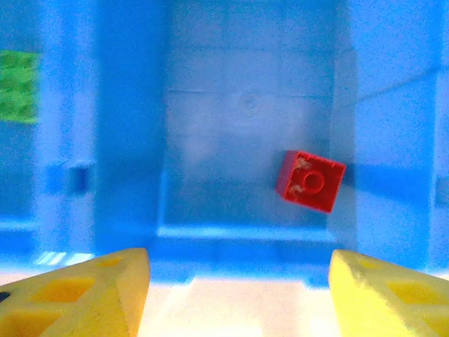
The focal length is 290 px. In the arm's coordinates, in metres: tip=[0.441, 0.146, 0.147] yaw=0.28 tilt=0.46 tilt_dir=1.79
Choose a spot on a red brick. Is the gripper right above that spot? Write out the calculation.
Red brick: pixel (311, 181)
Going straight down, the gripper lands at: (234, 202)
Error right in the image ≈ 0.047 m
Error up in the image ≈ 0.019 m
Image right, in the arm's axes = (cos(yaw), sin(yaw)) = (cos(0.28), sin(0.28)) = (0.961, 0.276)
Image up, in the arm's axes = (-sin(yaw), cos(yaw)) = (-0.276, 0.961)
Move = error right · image right + error up · image up = 0.047 · (0.961, 0.276) + 0.019 · (-0.276, 0.961) = (0.040, 0.031) m
Goal = tip + move = (0.441, 0.146) + (0.040, 0.031) = (0.481, 0.177) m
Length of the move = √(0.040² + 0.031²) = 0.051 m
Lined up (within 0.02 m)? 0.051 ≥ 0.02, so no
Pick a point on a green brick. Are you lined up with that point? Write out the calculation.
Green brick: pixel (18, 84)
Going straight down, the gripper lands at: (234, 202)
Error right in the image ≈ -0.149 m
Error up in the image ≈ 0.082 m
Image right, in the arm's axes = (cos(yaw), sin(yaw)) = (cos(0.28), sin(0.28)) = (0.961, 0.276)
Image up, in the arm's axes = (-sin(yaw), cos(yaw)) = (-0.276, 0.961)
Move = error right · image right + error up · image up = -0.149 · (0.961, 0.276) + 0.082 · (-0.276, 0.961) = (-0.166, 0.038) m
Goal = tip + move = (0.441, 0.146) + (-0.166, 0.038) = (0.275, 0.184) m
Length of the move = √((-0.166)² + 0.038²) = 0.170 m
Lined up (within 0.02 m)? 0.170 ≥ 0.02, so no
